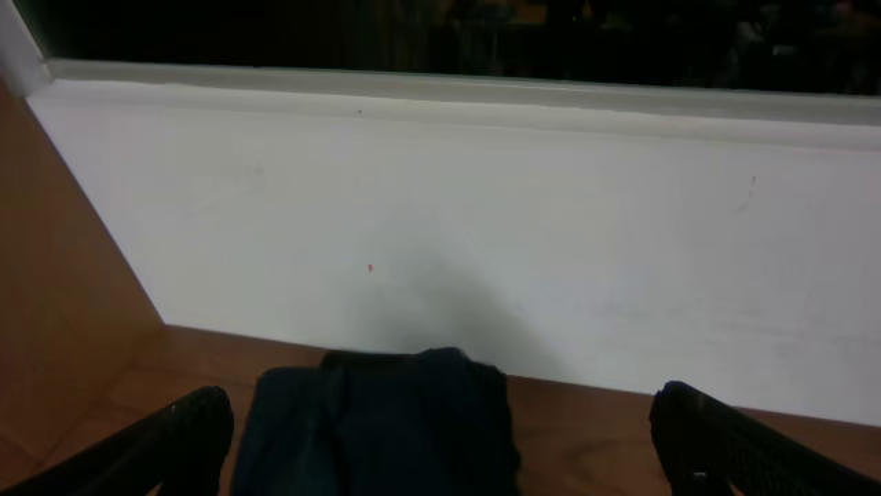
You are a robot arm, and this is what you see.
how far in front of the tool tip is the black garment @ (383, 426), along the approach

26.2 centimeters

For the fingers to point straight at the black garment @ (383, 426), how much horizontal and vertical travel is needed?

left 6.4 centimeters, down 29.5 centimeters

